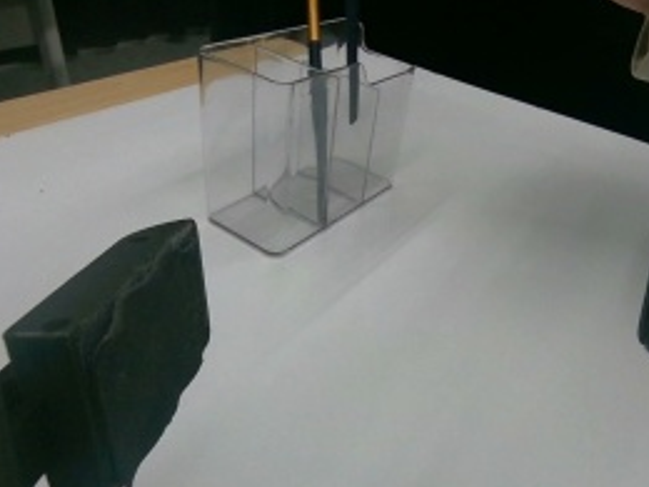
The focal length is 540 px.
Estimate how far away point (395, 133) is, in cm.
36.0
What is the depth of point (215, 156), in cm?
29.8
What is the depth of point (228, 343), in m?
0.26
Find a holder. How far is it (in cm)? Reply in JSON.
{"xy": [303, 123], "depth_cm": 27.2}
